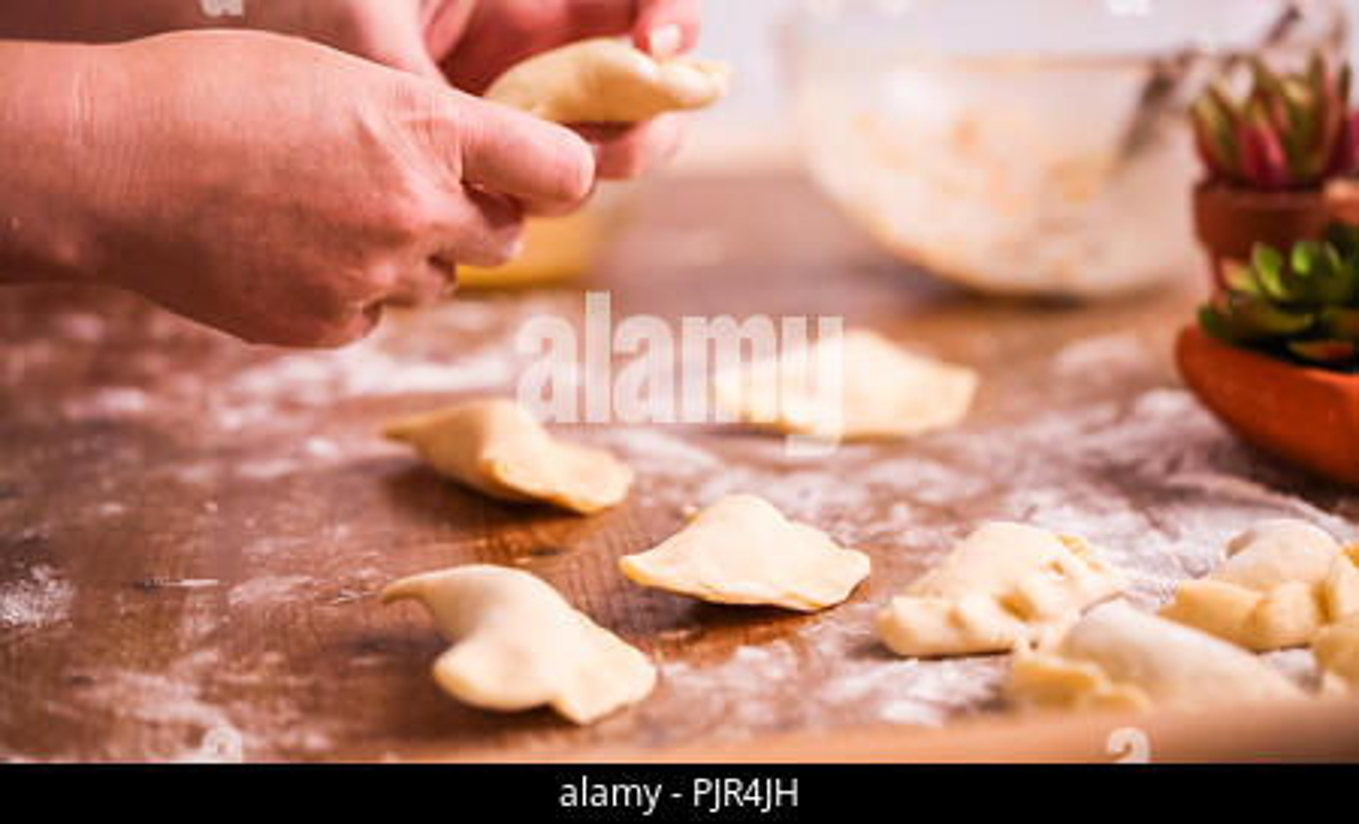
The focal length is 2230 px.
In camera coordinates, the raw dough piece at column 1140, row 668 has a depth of 53.6cm.
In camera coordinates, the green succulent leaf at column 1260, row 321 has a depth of 66.3cm.
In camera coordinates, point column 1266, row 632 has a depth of 56.1cm.
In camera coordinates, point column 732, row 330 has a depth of 87.3cm.
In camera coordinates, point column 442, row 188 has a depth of 62.7cm.
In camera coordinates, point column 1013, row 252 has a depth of 87.5cm.
